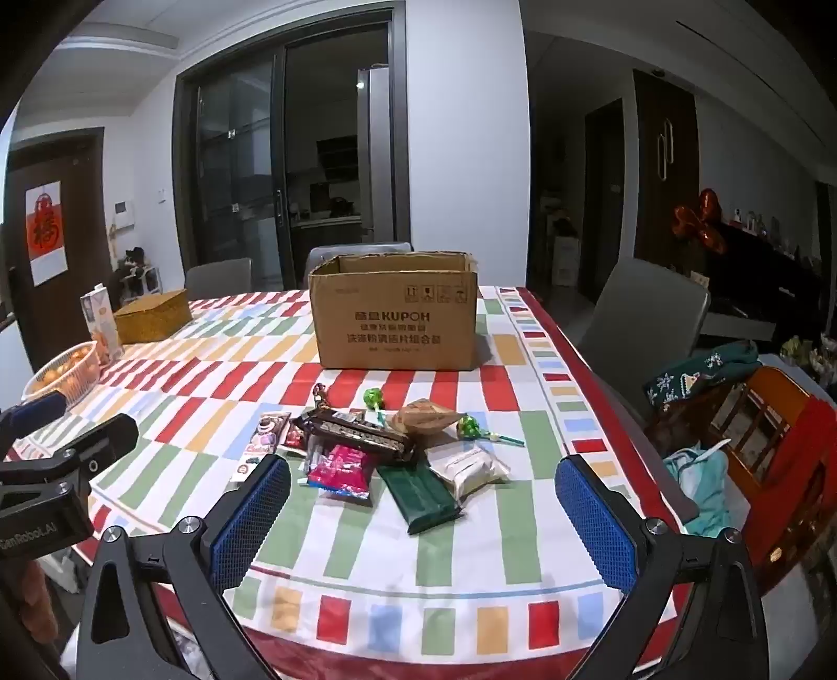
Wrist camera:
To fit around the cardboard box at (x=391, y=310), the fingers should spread 23.0 cm.
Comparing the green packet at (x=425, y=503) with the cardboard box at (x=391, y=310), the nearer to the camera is the green packet.
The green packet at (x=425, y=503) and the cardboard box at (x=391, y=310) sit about 26.3 cm from each other.
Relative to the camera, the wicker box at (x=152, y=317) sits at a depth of 61.1 cm.
